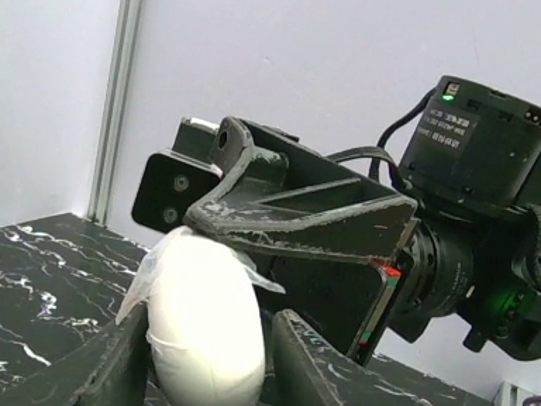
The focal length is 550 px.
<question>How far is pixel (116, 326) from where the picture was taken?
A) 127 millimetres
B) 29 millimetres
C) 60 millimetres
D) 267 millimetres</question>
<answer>A</answer>
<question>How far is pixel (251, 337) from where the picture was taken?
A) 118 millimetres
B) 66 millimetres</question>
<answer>A</answer>
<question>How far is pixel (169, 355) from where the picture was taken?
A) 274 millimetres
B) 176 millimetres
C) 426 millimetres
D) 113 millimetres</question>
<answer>D</answer>
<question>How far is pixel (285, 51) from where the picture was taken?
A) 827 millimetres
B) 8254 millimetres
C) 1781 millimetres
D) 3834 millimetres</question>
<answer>A</answer>
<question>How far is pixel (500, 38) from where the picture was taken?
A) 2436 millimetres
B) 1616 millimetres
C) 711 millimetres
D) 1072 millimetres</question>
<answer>C</answer>
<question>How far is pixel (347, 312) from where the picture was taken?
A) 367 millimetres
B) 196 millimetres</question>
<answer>B</answer>
